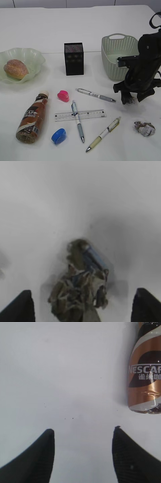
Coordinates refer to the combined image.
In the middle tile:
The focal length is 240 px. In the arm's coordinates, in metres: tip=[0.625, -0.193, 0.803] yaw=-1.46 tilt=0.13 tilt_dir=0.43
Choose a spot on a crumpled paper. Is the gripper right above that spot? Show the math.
Crumpled paper: pixel (73, 304)
Going straight down, the gripper lands at: (81, 296)
Gap right in the picture ≈ -0.004 m
Gap up in the picture ≈ 0.002 m
Picture right, in the arm's axes = (cos(yaw), sin(yaw)) = (cos(-1.46), sin(-1.46)) = (0.111, -0.994)
Picture up, in the arm's axes = (-sin(yaw), cos(yaw)) = (0.994, 0.111)
Move = gap right × picture right + gap up × picture up = -0.004 × (0.111, -0.994) + 0.002 × (0.994, 0.111) = (0.002, 0.004) m
Goal = tip + move = (0.625, -0.193) + (0.002, 0.004) = (0.627, -0.189) m
Distance to move = √(0.002² + 0.004²) = 0.004 m
Lined up (within 0.02 m)? 0.004 < 0.02, so yes
